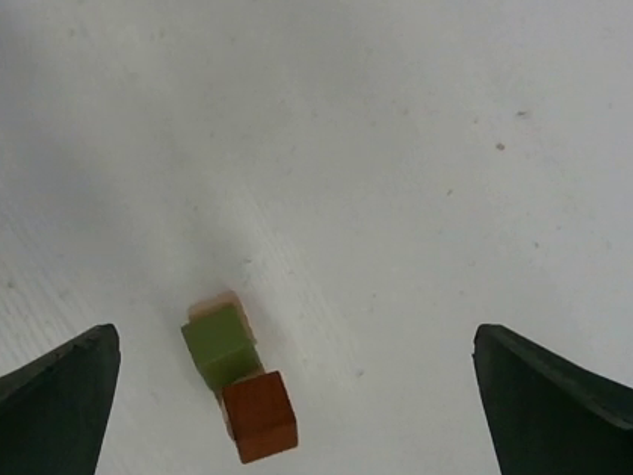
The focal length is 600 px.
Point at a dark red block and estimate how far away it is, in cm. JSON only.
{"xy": [260, 416], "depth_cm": 26.7}
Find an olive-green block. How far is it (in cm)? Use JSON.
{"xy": [219, 344], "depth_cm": 28.7}
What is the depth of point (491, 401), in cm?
13.6
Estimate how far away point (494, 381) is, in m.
0.133
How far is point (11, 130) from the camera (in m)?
0.303
